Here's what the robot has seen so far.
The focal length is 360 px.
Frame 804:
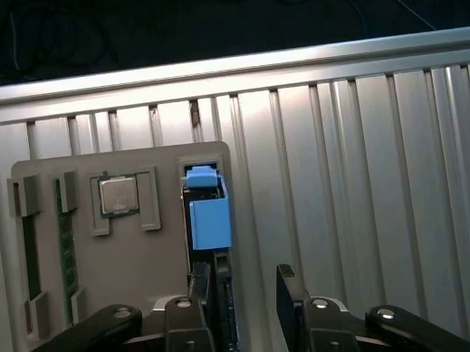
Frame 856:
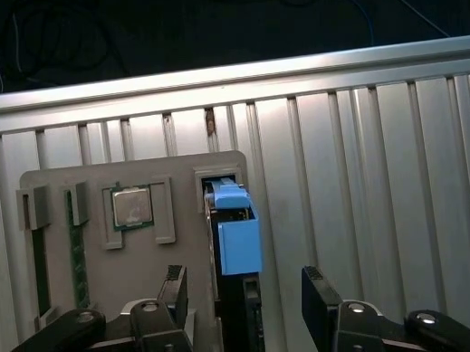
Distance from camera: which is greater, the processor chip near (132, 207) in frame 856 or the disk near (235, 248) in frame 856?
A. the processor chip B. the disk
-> A. the processor chip
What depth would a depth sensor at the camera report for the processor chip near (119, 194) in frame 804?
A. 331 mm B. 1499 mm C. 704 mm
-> A. 331 mm
